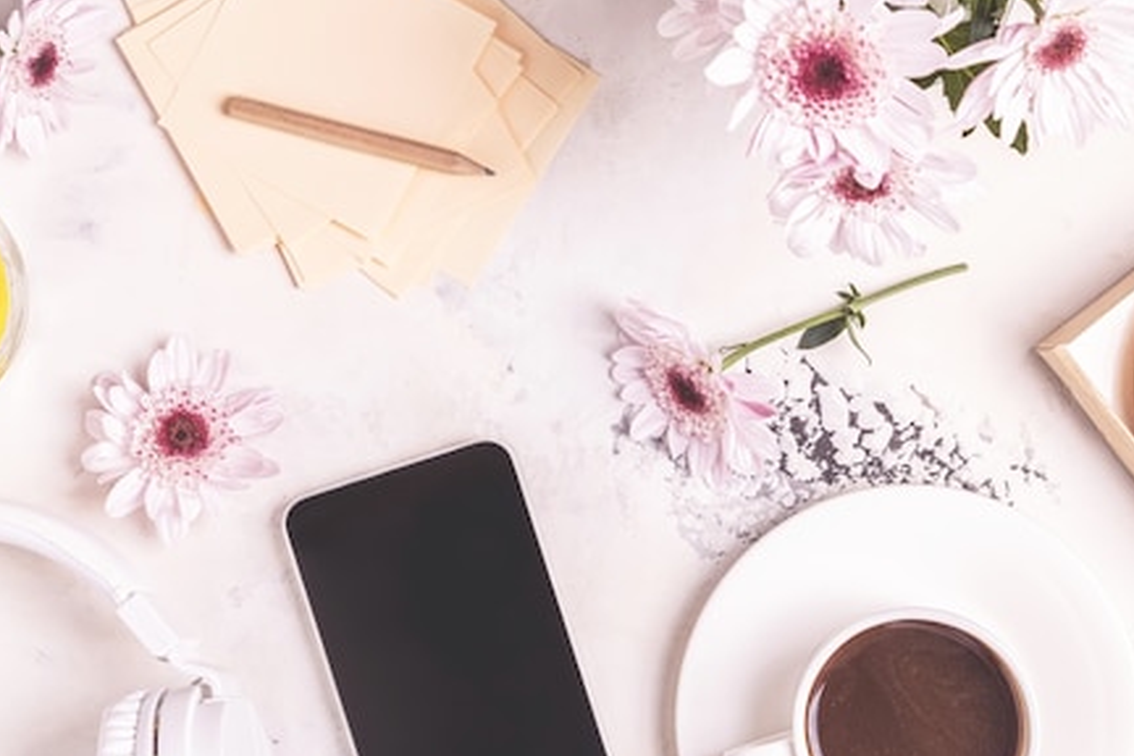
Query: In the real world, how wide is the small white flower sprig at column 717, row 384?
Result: approximately 64 mm
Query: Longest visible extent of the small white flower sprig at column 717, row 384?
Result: approximately 113 mm
